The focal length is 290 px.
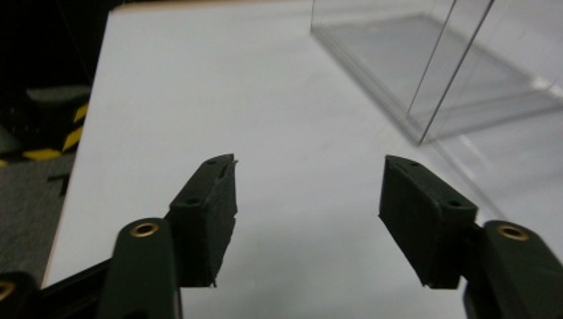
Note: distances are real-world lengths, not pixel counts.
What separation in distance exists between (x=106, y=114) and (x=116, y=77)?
5.0cm

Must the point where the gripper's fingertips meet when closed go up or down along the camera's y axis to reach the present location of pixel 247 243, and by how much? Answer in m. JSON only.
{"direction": "down", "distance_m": 0.035}

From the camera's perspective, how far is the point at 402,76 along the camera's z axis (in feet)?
0.829

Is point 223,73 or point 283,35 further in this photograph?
point 283,35

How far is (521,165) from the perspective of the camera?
183 mm

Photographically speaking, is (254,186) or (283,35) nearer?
(254,186)

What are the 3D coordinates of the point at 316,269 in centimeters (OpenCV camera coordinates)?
(1.7, 5.1, 13.2)

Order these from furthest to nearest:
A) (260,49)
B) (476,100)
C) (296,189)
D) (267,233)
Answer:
1. (260,49)
2. (476,100)
3. (296,189)
4. (267,233)

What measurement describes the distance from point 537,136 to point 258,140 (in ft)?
0.651

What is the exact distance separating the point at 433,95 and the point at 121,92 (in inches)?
9.81

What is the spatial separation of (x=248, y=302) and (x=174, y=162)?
93 mm

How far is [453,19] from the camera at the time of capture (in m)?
0.331

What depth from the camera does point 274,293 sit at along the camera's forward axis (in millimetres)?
124

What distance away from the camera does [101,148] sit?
0.587 feet

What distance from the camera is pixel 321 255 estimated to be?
0.137 meters

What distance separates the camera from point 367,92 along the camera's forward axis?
0.765 ft

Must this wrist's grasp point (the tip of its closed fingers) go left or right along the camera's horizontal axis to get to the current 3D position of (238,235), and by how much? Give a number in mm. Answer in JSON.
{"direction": "left", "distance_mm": 31}

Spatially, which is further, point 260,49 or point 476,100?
point 260,49

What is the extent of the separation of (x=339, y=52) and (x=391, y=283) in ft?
0.720

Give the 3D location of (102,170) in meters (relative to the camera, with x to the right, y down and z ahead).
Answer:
(-0.104, 0.007, 0.167)

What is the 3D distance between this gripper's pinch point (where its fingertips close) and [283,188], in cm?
5.3

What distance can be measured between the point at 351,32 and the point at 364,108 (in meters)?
0.137

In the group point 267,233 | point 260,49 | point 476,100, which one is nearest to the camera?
point 267,233

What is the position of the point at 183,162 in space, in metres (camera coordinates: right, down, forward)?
(-0.058, 0.002, 0.174)

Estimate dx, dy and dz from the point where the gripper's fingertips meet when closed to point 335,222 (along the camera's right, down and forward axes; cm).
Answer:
(1.8, 2.6, 3.7)

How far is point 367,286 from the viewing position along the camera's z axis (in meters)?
0.128

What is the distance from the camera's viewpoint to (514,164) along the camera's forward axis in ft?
0.602
